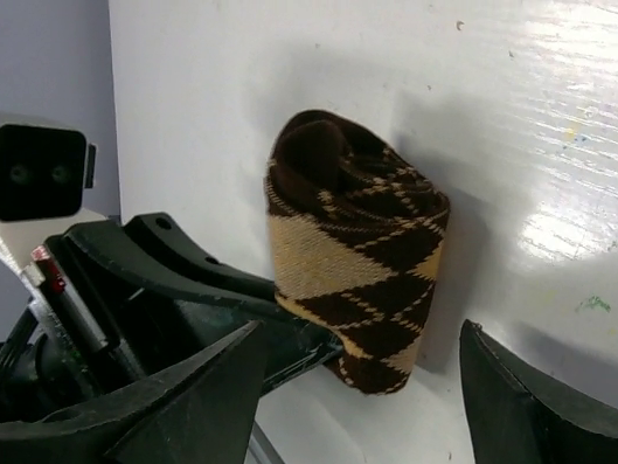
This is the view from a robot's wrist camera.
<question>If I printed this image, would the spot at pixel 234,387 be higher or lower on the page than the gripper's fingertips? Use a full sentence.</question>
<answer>The spot at pixel 234,387 is lower in the image.</answer>
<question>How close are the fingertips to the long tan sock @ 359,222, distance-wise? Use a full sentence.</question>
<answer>The long tan sock @ 359,222 lies roughly 36 millimetres from the fingertips.</answer>
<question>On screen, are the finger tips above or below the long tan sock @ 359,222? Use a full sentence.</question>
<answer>The finger tips appear below the long tan sock @ 359,222 in the image.</answer>
